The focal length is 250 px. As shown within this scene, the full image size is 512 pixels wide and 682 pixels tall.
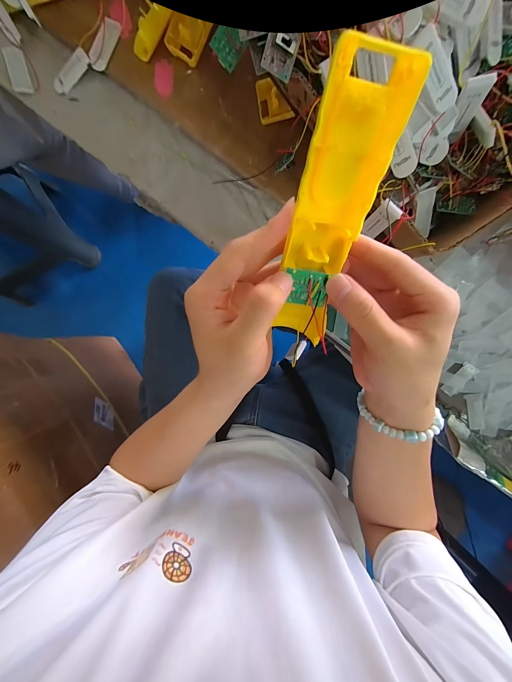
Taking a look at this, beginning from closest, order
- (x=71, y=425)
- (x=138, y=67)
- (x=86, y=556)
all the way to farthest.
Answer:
(x=86, y=556) < (x=138, y=67) < (x=71, y=425)

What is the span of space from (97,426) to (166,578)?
0.497m

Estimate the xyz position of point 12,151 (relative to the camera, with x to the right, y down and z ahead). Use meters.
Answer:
(-0.575, -0.447, 0.589)

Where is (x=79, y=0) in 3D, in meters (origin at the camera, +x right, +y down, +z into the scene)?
(-0.223, -0.429, 0.314)

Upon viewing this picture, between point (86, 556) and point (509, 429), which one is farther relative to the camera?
point (509, 429)

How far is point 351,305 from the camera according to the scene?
0.522ft

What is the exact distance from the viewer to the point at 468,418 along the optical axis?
13.32 inches

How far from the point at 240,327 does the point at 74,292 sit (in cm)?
127.4

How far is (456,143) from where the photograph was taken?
24.9 cm

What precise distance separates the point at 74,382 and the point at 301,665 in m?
0.661

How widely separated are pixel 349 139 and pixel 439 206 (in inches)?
7.68

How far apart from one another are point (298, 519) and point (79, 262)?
1203mm

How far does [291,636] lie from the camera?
16.2 centimetres

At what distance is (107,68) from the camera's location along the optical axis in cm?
31.4

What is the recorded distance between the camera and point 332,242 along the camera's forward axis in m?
0.167

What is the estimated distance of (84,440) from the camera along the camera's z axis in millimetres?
533

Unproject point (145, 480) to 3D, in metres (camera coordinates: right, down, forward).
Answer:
(-0.122, 0.155, 0.275)

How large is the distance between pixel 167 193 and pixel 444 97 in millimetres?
298

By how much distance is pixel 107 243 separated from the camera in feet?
3.454

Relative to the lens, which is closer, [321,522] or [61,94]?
[321,522]

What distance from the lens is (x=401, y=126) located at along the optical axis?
0.120 m

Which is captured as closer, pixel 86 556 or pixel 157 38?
pixel 86 556

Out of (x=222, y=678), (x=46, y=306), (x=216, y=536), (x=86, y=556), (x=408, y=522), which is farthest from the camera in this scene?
(x=46, y=306)
